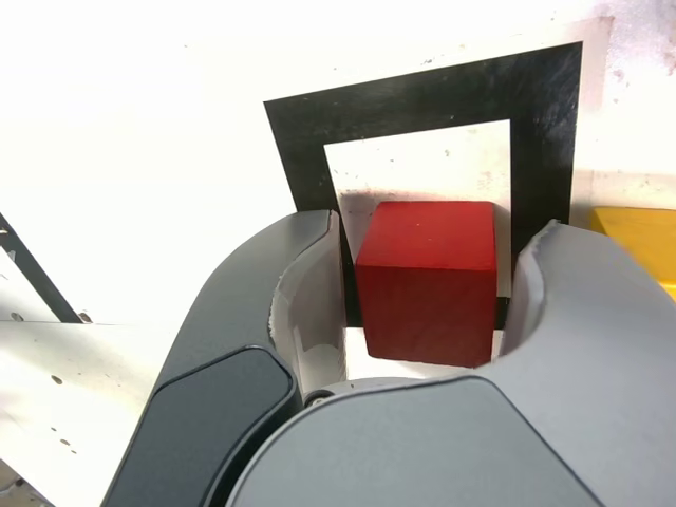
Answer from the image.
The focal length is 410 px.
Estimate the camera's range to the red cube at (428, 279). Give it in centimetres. 11.4 centimetres
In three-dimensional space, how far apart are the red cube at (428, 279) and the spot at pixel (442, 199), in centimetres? 4.3 centimetres
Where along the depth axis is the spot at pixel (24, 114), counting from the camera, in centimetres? 17.4 centimetres
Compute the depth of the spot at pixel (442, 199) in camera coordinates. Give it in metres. 0.145 metres
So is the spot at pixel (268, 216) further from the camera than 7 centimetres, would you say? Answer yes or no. Yes
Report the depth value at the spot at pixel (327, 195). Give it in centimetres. 15.7 centimetres
